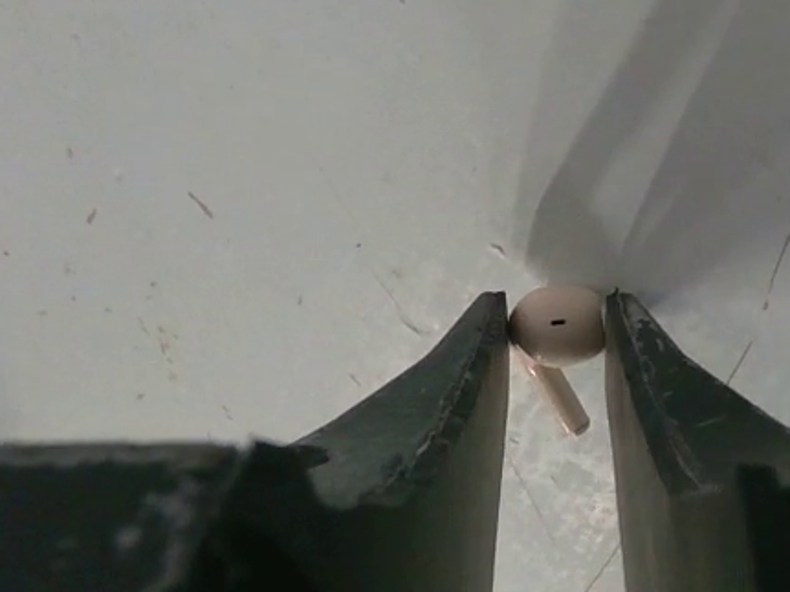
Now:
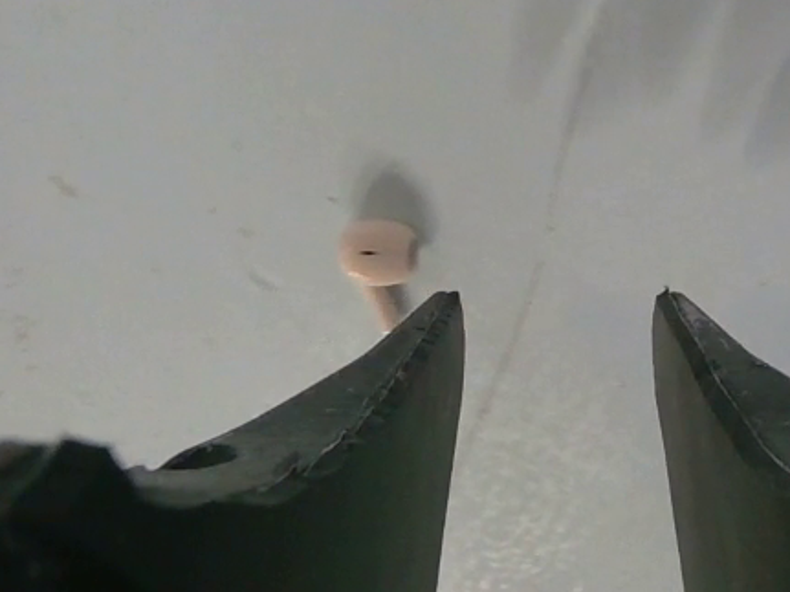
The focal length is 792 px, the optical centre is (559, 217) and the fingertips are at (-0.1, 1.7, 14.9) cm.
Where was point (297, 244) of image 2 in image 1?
[455, 291]
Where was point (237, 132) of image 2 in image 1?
[389, 165]
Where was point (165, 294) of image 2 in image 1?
[309, 324]
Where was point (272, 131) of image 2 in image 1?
[430, 166]
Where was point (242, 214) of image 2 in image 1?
[392, 252]
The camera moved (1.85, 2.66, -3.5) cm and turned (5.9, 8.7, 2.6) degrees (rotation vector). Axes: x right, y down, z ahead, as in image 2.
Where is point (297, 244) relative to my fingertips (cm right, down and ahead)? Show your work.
Match in image 1: (455, 291)
Lens distortion: small
Without the rotation = (455, 291) rotated by (-5.9, -8.7, -2.6) degrees = (332, 386)
Shift in y = 386 - 244 = 142 px
Pixels from centre = 386 - 217 = 169 px
Depth = (focal length * move down - pixels from centre * move ahead) / shift = (792 * 2.66 - 169 * (-3.5)) / 142 = (2106.72 - (-591.5)) / 142 = 2698.22 / 142 = 19.0 cm
Right of the camera = (x - centre x) * depth / focal length = (297 - 559) * 19.0 / 792 = -6.3 cm
Down from the camera = (y - centre y) * depth / focal length = (244 - 217) * 19.0 / 792 = 0.6 cm
From the fingertips = (right, down, depth) - fingertips = (-6.3, 0.6, 19.0) - (-0.1, 1.7, 14.9) = (-6.2, -1.1, 4.1) cm
Between the fingers? no
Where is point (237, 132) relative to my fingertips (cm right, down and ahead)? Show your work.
Match in image 1: (389, 165)
Lens distortion: small
Without the rotation = (389, 165) rotated by (-5.9, -8.7, -2.6) degrees = (258, 257)
Shift in y = 257 - 132 = 125 px
Pixels from centre = 257 - 217 = 40 px
Depth = (focal length * move down - pixels from centre * move ahead) / shift = (792 * 2.66 - 40 * (-3.5)) / 125 = (2106.72 - (-140)) / 125 = 2246.72 / 125 = 18.0 cm
Right of the camera = (x - centre x) * depth / focal length = (237 - 559) * 18.0 / 792 = -7.3 cm
Down from the camera = (y - centre y) * depth / focal length = (132 - 217) * 18.0 / 792 = -1.9 cm
From the fingertips = (right, down, depth) - fingertips = (-7.3, -1.9, 18.0) - (-0.1, 1.7, 14.9) = (-7.2, -3.6, 3.1) cm
Between the fingers? no
